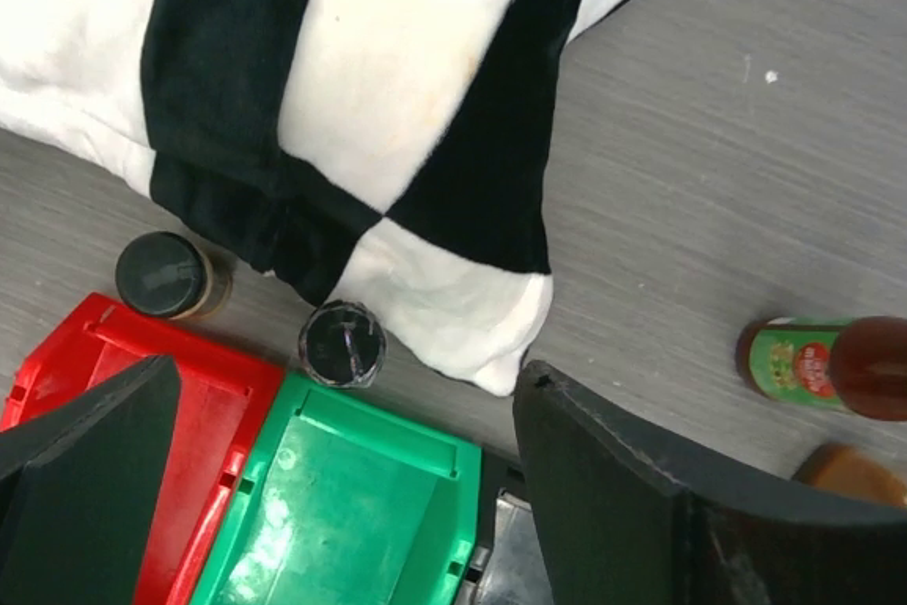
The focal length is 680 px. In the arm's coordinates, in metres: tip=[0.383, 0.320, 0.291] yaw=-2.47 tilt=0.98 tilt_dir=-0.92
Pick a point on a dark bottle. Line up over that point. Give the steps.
Dark bottle: at (882, 366)
Where the gripper would land: (333, 366)
Error right in the picture: about 0.258 m
Error up in the picture: about -0.001 m
Picture right, in the arm's axes = (cos(yaw), sin(yaw)) = (cos(-2.47), sin(-2.47)) = (-0.783, -0.622)
Picture up, in the arm's axes = (-sin(yaw), cos(yaw)) = (0.622, -0.783)
Move = error right * picture right + error up * picture up = 0.258 * (-0.783, -0.622) + (-0.001) * (0.622, -0.783) = (-0.203, -0.160) m
Target = tip + move = (0.383, 0.320) + (-0.203, -0.160) = (0.180, 0.160) m
Length of the move = sqrt((-0.203)^2 + (-0.160)^2) = 0.258 m
Lined up before the move (within 0.02 m)? 0.258 >= 0.02, so no
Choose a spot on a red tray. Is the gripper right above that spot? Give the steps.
Red tray: at (104, 335)
Where the gripper would land: (333, 366)
Error right in the picture: about -0.125 m
Error up in the picture: about 0.016 m
Picture right, in the arm's axes = (cos(yaw), sin(yaw)) = (cos(-2.47), sin(-2.47)) = (-0.783, -0.622)
Picture up, in the arm's axes = (-sin(yaw), cos(yaw)) = (0.622, -0.783)
Move = error right * picture right + error up * picture up = -0.125 * (-0.783, -0.622) + 0.016 * (0.622, -0.783) = (0.108, 0.065) m
Target = tip + move = (0.383, 0.320) + (0.108, 0.065) = (0.491, 0.385) m
Length of the move = sqrt(0.108^2 + 0.065^2) = 0.126 m
Lined up (within 0.02 m)? 0.126 >= 0.02, so no
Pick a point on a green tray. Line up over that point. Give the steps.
Green tray: at (340, 553)
Where the gripper would land: (333, 366)
Error right in the picture: about 0.005 m
Error up in the picture: about -0.114 m
Picture right, in the arm's axes = (cos(yaw), sin(yaw)) = (cos(-2.47), sin(-2.47)) = (-0.783, -0.622)
Picture up, in the arm's axes = (-sin(yaw), cos(yaw)) = (0.622, -0.783)
Move = error right * picture right + error up * picture up = 0.005 * (-0.783, -0.622) + (-0.114) * (0.622, -0.783) = (-0.075, 0.086) m
Target = tip + move = (0.383, 0.320) + (-0.075, 0.086) = (0.308, 0.406) m
Length of the move = sqrt((-0.075)^2 + 0.086^2) = 0.114 m
Lined up before the move (within 0.02 m)? 0.114 >= 0.02, so no
